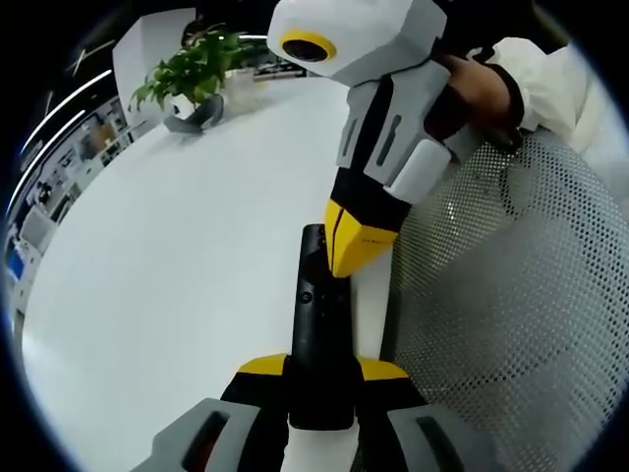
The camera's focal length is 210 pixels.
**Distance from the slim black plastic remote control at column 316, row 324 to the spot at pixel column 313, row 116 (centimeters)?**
About 44.1 centimeters

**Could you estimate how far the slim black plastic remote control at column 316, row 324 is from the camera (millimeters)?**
About 118 millimeters

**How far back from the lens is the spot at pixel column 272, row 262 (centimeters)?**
About 16.9 centimeters

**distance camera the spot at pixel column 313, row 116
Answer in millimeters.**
About 393 millimeters

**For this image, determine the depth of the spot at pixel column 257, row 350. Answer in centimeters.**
About 12.6 centimeters

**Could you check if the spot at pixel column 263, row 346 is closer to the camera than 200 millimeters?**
Yes

